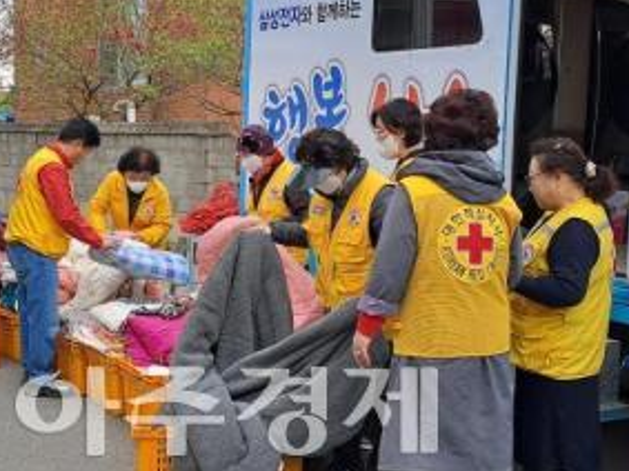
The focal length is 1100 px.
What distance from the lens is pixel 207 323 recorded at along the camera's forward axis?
4593mm

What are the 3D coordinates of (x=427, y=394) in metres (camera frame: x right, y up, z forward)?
(0.36, -0.50, 3.54)

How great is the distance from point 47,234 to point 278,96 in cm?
157

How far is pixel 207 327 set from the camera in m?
4.59

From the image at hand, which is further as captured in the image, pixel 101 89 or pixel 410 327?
pixel 101 89

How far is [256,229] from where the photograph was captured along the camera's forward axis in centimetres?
468

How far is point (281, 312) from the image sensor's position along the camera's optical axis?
15.4ft

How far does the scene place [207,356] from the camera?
4.57 meters

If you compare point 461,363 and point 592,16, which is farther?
point 592,16

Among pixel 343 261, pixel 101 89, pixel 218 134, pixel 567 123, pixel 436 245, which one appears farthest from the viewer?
pixel 101 89

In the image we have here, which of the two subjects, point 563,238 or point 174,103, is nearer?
point 563,238

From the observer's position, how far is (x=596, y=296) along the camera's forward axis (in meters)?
3.98

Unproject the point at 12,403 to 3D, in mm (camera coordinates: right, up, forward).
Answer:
(-1735, -964, 6237)

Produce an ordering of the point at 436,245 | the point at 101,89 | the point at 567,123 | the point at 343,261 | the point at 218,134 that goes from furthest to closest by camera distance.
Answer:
1. the point at 101,89
2. the point at 218,134
3. the point at 567,123
4. the point at 343,261
5. the point at 436,245

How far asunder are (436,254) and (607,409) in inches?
58.5

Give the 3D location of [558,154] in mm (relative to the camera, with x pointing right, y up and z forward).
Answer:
(867, 289, 3988)

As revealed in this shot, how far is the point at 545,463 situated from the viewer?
13.3 ft

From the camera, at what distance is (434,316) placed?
3499mm

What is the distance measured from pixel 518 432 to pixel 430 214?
1.15m

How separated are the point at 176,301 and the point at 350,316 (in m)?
1.86

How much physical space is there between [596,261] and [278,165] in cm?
244

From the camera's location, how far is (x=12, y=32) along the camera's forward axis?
19.9m

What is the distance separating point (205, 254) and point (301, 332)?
1154mm
